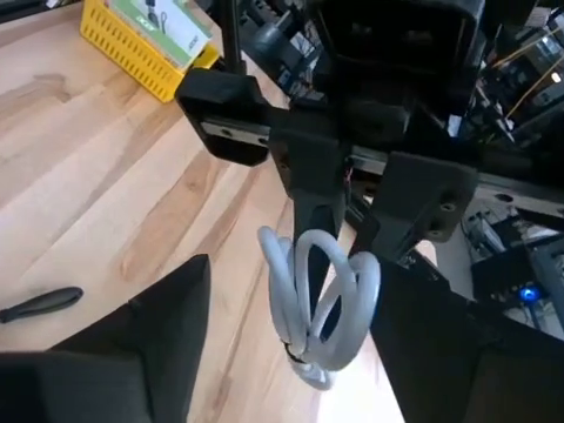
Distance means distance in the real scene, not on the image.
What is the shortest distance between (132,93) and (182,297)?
0.43 metres

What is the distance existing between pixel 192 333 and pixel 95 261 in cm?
26.8

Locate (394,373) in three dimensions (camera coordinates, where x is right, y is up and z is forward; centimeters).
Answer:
(2.6, -3.8, 9.1)

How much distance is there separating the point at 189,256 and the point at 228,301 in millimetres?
61

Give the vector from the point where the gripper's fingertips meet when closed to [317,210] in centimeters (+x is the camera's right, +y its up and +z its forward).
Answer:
(1.0, 1.8, 4.2)

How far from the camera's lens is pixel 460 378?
0.07 meters

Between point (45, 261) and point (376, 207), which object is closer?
point (376, 207)

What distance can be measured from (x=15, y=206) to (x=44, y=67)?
0.17 m

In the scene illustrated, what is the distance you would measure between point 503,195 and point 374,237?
0.05 metres

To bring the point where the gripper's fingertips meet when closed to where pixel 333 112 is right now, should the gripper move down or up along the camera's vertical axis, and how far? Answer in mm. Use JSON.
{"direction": "up", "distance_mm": 56}

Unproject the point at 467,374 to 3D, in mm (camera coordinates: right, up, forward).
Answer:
(31, -27, 66)

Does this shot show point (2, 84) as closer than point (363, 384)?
Yes

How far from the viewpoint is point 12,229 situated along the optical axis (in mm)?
278

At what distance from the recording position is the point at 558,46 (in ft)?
13.36

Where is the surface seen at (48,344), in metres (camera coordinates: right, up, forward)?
(-0.165, -0.095, 0.260)

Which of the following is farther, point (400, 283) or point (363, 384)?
point (363, 384)

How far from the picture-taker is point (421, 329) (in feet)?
0.26

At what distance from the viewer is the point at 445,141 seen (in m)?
0.14

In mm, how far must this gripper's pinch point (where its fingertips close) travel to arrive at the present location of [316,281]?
29

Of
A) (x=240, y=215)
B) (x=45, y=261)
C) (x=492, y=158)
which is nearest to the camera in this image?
(x=492, y=158)

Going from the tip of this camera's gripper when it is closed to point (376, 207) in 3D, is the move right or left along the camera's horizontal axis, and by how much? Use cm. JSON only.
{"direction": "right", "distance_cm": 3.1}

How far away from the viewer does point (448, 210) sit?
0.14 meters

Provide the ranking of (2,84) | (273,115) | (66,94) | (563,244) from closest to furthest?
(273,115)
(2,84)
(66,94)
(563,244)

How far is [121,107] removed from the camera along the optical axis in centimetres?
41.9

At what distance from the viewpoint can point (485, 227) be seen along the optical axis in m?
4.01

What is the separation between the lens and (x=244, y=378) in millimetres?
360

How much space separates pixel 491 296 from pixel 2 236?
360.4 centimetres
